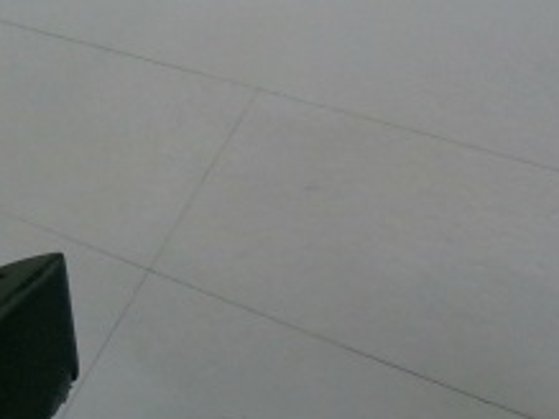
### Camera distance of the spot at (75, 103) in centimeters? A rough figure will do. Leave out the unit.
25

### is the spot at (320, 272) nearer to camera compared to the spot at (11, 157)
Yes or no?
yes

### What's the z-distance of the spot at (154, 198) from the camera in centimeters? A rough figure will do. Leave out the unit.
22

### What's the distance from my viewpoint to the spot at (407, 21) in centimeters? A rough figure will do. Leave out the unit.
26

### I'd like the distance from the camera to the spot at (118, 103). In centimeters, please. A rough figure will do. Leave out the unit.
25

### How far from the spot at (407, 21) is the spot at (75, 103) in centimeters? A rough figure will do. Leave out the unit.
15

